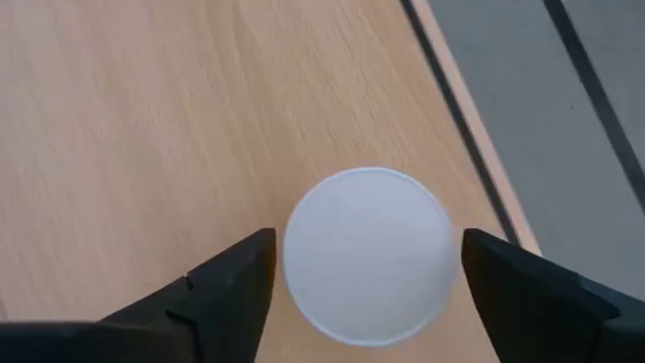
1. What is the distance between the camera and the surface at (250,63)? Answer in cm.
16.4 cm
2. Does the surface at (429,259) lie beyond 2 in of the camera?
yes
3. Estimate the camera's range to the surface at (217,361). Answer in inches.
2.7 in
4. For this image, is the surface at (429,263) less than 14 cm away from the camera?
yes
